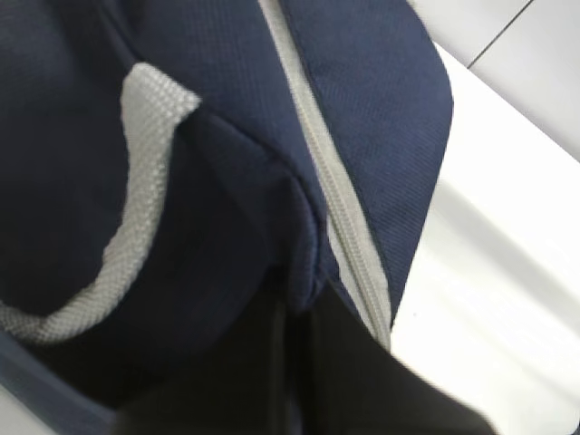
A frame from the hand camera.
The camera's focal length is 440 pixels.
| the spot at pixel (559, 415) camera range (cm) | 37.7 |
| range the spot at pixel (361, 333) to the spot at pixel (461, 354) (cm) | 33.6 |
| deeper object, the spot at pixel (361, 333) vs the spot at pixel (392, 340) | spot at pixel (392, 340) |
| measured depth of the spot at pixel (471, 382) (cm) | 36.2 |
